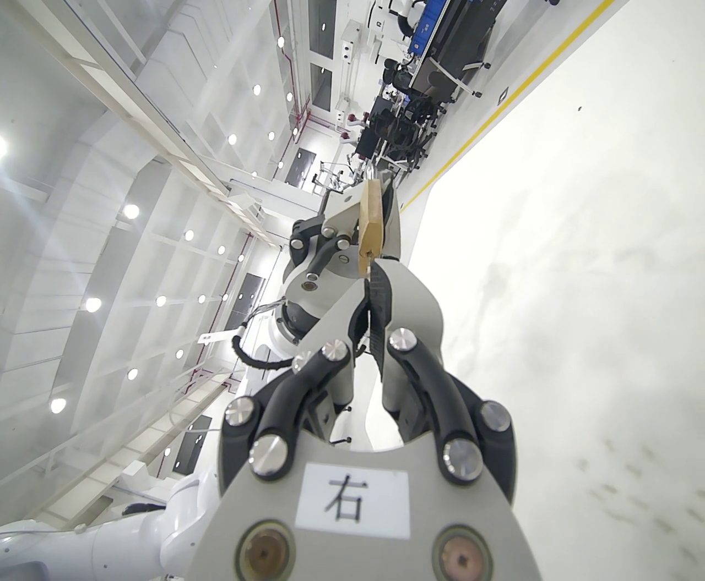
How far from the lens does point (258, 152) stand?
17.879ft

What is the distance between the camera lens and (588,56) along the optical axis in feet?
0.84

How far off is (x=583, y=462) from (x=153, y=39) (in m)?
4.49

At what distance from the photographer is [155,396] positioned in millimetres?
4753

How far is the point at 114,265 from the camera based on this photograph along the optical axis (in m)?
3.29

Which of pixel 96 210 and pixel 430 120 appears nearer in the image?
pixel 96 210

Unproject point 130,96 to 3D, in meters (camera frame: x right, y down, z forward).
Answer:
(-2.164, -1.708, 2.334)

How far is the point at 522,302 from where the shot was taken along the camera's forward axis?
0.25 meters

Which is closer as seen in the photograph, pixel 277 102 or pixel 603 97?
pixel 603 97

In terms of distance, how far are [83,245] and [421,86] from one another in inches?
169.53

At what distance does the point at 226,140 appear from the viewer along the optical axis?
441.9 centimetres

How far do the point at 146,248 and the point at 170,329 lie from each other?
1886 mm

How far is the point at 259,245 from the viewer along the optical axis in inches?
257.35

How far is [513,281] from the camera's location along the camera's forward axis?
269 mm

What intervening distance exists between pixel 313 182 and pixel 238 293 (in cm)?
319.7

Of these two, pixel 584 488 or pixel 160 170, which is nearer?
pixel 584 488

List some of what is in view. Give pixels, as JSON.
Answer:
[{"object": "padlock", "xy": [371, 225]}]

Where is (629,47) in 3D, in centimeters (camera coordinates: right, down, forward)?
(23.9, -20.0, 20.4)
